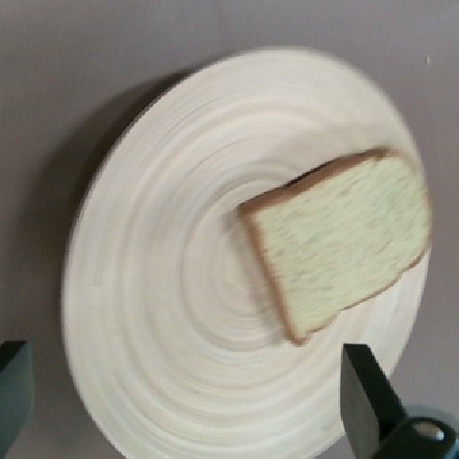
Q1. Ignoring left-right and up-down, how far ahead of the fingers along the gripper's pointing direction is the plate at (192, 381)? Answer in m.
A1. It's 0.188 metres.

